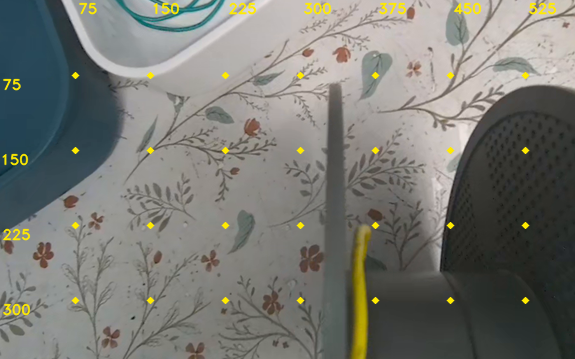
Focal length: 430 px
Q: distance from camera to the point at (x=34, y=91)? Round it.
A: Around 36 cm
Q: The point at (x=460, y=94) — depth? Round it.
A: Around 26 cm
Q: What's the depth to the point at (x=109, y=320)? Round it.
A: Around 31 cm
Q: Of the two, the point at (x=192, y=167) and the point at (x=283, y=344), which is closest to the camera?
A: The point at (x=283, y=344)
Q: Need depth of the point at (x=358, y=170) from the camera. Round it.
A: Around 27 cm
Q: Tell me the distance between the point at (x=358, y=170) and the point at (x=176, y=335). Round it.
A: Around 16 cm
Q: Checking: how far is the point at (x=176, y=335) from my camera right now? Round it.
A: Around 29 cm
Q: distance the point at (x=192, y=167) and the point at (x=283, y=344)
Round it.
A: Around 13 cm
